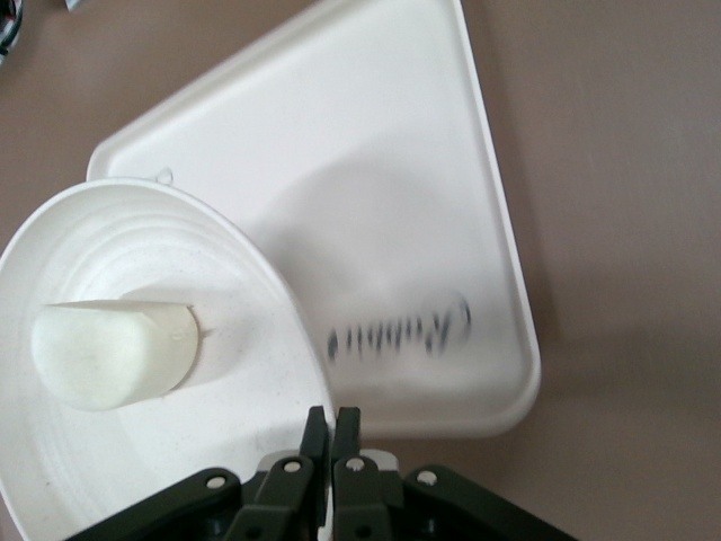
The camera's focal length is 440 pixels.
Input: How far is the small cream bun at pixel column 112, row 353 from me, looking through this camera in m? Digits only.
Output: 0.164
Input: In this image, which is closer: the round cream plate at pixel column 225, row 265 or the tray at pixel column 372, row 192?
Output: round cream plate
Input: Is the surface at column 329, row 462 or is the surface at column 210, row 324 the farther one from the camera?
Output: surface at column 210, row 324
